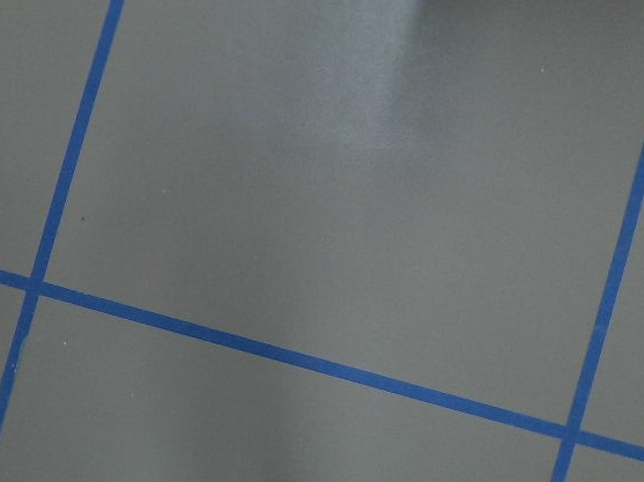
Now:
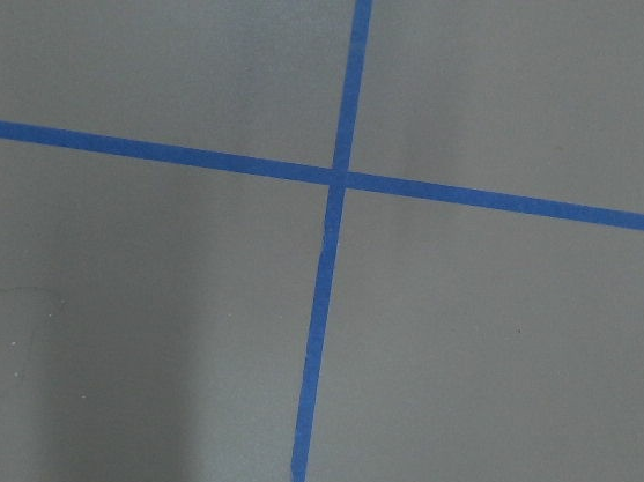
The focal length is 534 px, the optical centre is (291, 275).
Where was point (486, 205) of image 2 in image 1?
out of view
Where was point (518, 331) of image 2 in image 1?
out of view
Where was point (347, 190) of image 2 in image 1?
[576, 445]
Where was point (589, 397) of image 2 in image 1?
out of view
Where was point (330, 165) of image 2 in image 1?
[561, 419]
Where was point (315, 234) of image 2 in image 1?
[540, 474]
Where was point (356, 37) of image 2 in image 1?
[597, 318]
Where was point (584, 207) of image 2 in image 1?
out of view
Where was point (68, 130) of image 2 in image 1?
[352, 364]
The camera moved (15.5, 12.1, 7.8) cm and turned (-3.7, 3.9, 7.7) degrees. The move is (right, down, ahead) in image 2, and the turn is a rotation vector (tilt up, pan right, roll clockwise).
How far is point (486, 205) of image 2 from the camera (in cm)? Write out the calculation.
Same point in image 1: out of view, so can't triangulate
Depth ≈ 33.1 cm
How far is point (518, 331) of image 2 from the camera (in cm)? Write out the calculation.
Same point in image 1: out of view, so can't triangulate
Depth ≈ 33.9 cm
